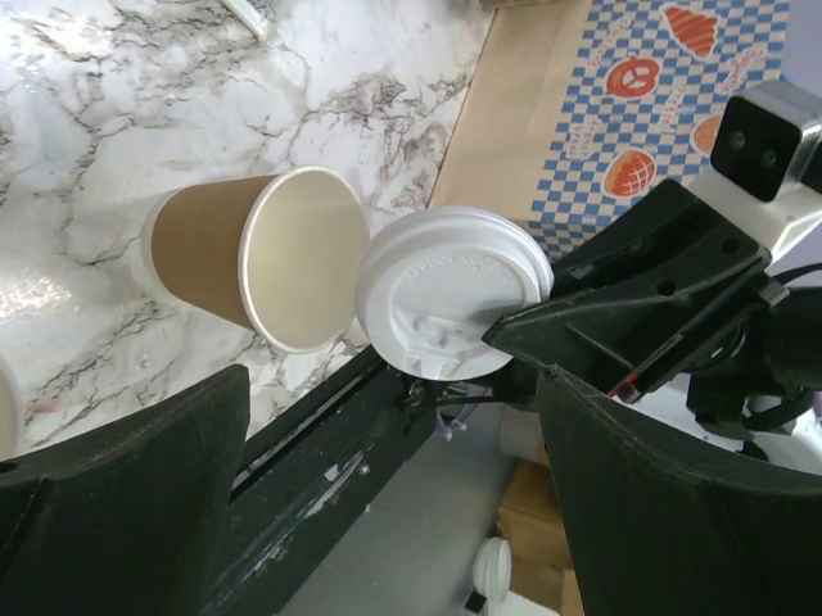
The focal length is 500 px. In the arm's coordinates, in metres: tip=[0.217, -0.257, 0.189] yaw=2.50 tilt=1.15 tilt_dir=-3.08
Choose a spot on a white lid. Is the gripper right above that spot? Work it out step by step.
White lid: at (443, 270)
Where the gripper would land: (81, 310)
Error right in the image ≈ 0.067 m
Error up in the image ≈ 0.022 m
Image right, in the arm's axes = (cos(yaw), sin(yaw)) = (cos(2.50), sin(2.50)) = (-0.801, 0.598)
Image up, in the arm's axes = (-sin(yaw), cos(yaw)) = (-0.598, -0.801)
Move = error right * image right + error up * image up = 0.067 * (-0.801, 0.598) + 0.022 * (-0.598, -0.801) = (-0.067, 0.022) m
Target = tip + move = (0.217, -0.257) + (-0.067, 0.022) = (0.150, -0.235) m
Distance to move = sqrt((-0.067)^2 + 0.022^2) = 0.071 m
Lined up (within 0.02 m)? 0.071 >= 0.02, so no
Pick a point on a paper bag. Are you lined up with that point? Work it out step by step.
Paper bag: at (597, 96)
Where the gripper would land: (81, 310)
Error right in the image ≈ 0.418 m
Error up in the image ≈ 0.142 m
Image right, in the arm's axes = (cos(yaw), sin(yaw)) = (cos(2.50), sin(2.50)) = (-0.801, 0.598)
Image up, in the arm's axes = (-sin(yaw), cos(yaw)) = (-0.598, -0.801)
Move = error right * image right + error up * image up = 0.418 * (-0.801, 0.598) + 0.142 * (-0.598, -0.801) = (-0.420, 0.136) m
Target = tip + move = (0.217, -0.257) + (-0.420, 0.136) = (-0.203, -0.121) m
Distance to move = sqrt((-0.420)^2 + 0.136^2) = 0.441 m
Lined up (within 0.02 m)? 0.441 >= 0.02, so no
